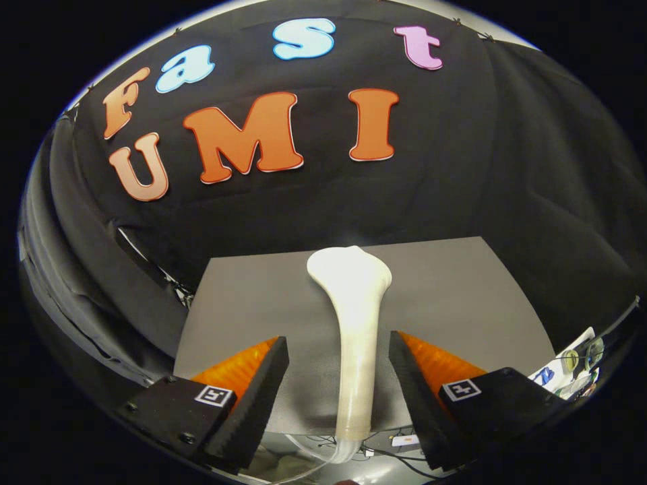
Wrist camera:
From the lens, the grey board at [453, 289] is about 0.307 metres away.
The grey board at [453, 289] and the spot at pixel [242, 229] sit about 0.847 metres from each other.
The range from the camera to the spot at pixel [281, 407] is 0.180 metres.
